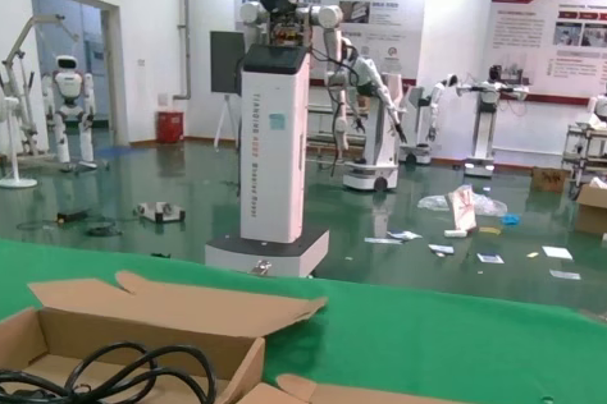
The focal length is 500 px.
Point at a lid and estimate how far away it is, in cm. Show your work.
Position in the image: (179, 312)
Opposite edges: (31, 284), (301, 320)
Span in the image = √((301 - 31)² + (320 - 284)²) = 272 px
Physical span ≈ 31.0 cm
Depth = focal length × physical span / span in the image = 500 × 31.0 / 272 = 57.0 cm
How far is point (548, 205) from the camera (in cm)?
552.0
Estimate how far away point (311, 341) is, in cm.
60.2
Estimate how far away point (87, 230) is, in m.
3.680
